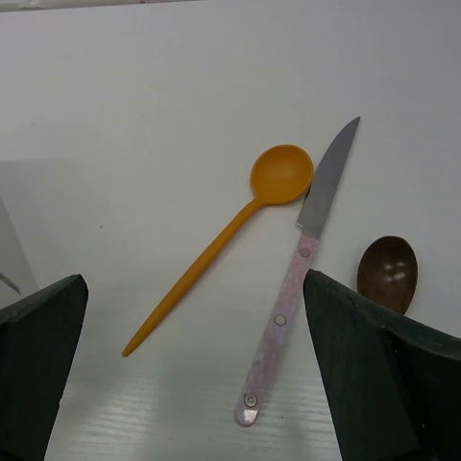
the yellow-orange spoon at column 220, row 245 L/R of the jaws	right
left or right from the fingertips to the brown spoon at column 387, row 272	right
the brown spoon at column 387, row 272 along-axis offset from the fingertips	1.5 inches
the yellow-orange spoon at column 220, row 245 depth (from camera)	9.5 inches
